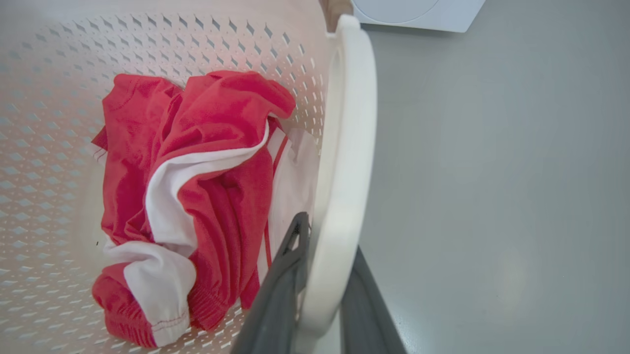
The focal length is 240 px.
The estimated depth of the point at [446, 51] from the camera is 26.9 cm.
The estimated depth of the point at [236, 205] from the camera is 15.8 cm.
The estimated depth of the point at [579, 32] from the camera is 26.7 cm.
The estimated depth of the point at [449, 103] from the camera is 26.3 cm.
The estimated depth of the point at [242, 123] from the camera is 14.4 cm.
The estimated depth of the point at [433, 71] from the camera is 26.8 cm.
